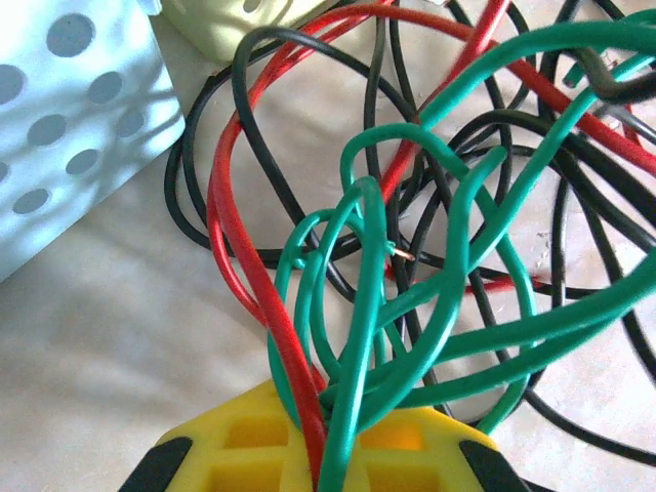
Find the distance between the point at (442, 245) and the camera. 12.4 centimeters
Please report the distance between the lens and the point at (263, 453). 6.0 centimeters
If I'm looking through this camera, how far away is the point at (396, 245)? 11.5 centimeters
What distance separates the point at (103, 254) from the camera? 11.6 centimeters
